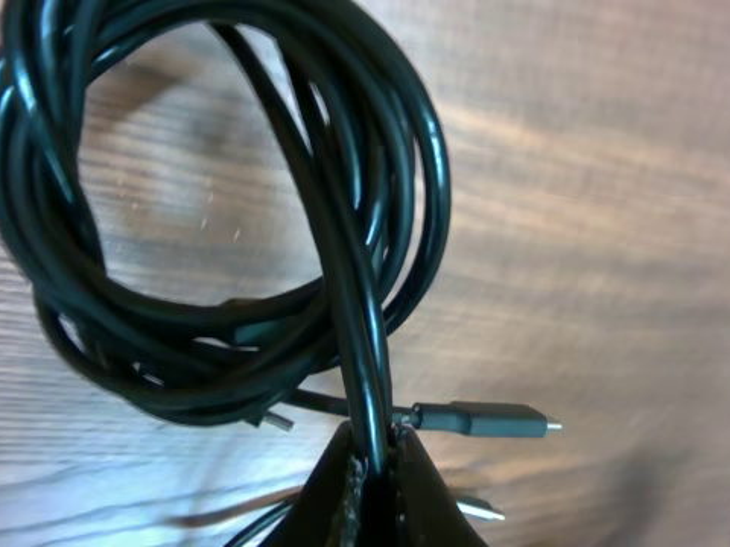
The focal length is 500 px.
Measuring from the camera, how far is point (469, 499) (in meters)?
0.243

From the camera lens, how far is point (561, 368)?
0.244 meters

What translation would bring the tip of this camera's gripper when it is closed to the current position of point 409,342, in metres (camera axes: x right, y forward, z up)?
(0.017, 0.125, 0.003)

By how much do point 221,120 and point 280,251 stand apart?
5.4 cm

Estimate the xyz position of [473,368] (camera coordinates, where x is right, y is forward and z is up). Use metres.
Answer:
(0.051, 0.231, -0.045)

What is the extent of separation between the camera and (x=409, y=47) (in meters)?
0.199

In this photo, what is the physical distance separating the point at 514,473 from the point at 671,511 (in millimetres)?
117

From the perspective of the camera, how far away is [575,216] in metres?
0.232

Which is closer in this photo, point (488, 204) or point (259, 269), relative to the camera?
point (259, 269)

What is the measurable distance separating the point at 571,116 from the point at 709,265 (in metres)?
0.120

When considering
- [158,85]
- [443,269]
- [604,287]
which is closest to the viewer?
[158,85]

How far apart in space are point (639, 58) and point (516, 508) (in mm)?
231

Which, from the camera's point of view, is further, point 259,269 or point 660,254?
point 660,254

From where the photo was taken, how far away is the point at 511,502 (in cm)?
25.0

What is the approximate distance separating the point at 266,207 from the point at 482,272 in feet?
0.328

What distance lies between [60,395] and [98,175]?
8.3 cm

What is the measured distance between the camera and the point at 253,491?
0.700 feet

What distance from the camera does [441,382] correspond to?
0.749ft

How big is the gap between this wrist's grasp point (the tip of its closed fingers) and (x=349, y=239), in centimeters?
4.1

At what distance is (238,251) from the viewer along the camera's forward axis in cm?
19.6

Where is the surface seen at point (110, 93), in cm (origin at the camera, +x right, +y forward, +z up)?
(-8.9, 17.6, 6.3)

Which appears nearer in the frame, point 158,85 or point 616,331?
point 158,85

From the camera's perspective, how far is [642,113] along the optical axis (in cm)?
23.3

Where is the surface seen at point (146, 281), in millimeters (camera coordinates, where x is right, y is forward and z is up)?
(-82, 189, -3)

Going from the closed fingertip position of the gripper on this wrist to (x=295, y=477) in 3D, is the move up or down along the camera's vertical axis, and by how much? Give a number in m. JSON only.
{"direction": "down", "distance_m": 0.056}

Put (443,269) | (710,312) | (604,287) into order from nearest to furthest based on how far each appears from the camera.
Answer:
(443,269), (604,287), (710,312)

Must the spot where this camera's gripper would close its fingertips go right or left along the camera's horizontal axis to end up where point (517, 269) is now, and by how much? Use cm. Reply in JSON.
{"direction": "right", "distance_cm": 6.9}
